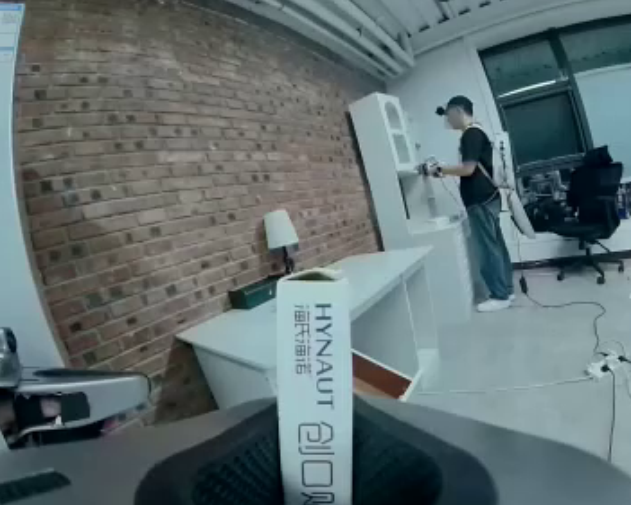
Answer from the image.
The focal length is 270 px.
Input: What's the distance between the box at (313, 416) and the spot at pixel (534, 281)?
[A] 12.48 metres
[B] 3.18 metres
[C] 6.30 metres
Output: [B]
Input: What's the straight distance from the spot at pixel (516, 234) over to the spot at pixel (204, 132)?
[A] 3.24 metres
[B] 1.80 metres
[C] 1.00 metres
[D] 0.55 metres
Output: [A]
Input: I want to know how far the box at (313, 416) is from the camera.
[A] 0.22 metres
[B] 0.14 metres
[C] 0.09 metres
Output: [C]
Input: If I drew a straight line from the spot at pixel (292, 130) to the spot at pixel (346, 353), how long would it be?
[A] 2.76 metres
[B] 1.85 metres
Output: [B]
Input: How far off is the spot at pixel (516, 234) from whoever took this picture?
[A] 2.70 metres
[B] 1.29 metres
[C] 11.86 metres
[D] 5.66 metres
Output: [A]
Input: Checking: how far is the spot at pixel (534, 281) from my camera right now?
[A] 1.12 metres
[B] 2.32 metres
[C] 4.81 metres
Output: [B]
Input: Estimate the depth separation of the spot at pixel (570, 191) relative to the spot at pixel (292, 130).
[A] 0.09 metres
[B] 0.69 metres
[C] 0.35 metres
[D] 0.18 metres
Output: [B]
